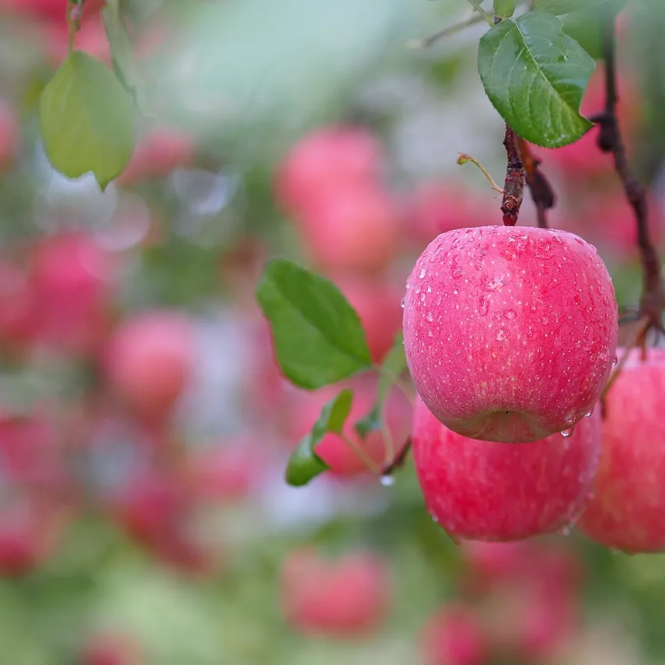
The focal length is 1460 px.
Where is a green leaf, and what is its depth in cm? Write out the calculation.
Location: (87, 120)
Opposite edges: (73, 51), (102, 188)
Apparent size = √((102 - 73)² + (188 - 51)²) = 140 px
Actual size ≈ 5.6 cm
Depth = focal length · actual size / apparent size = 1460 · 5.6 / 140 = 58.4 cm
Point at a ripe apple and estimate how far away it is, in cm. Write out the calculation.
Location: (508, 331)
Opposite edges: (505, 226), (515, 441)
Apparent size = √((515 - 505)² + (441 - 226)²) = 215 px
Actual size ≈ 7.6 cm
Depth = focal length · actual size / apparent size = 1460 · 7.6 / 215 = 51.6 cm
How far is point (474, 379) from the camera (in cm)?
51.0
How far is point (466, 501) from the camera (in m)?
0.590
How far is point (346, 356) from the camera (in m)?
0.612
